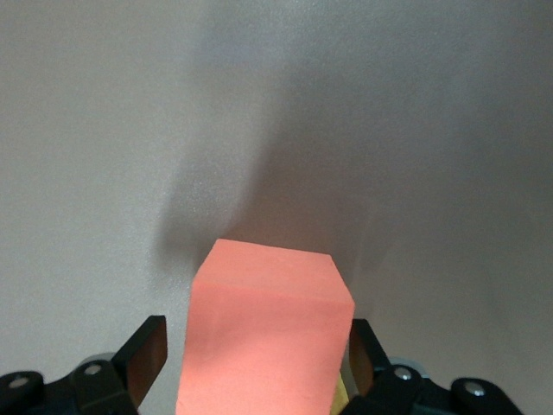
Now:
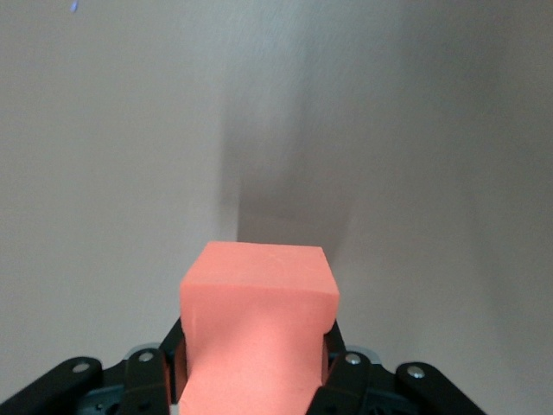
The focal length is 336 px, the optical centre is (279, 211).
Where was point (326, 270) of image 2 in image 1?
moved
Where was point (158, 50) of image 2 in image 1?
out of view
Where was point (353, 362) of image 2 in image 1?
on the gripper
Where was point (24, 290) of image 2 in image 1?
out of view
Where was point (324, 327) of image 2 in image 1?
moved
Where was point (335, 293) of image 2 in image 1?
moved
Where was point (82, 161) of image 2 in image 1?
out of view
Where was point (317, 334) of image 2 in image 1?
moved
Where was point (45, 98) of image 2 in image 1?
out of view
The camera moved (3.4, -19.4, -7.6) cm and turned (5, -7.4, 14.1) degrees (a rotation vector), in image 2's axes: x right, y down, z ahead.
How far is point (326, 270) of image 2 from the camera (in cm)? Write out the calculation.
Match in image 1: it moved, so can't triangulate
Depth ≈ 15.3 cm
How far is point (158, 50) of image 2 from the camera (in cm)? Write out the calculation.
Match in image 1: out of view, so can't triangulate
Depth ≈ 22.3 cm
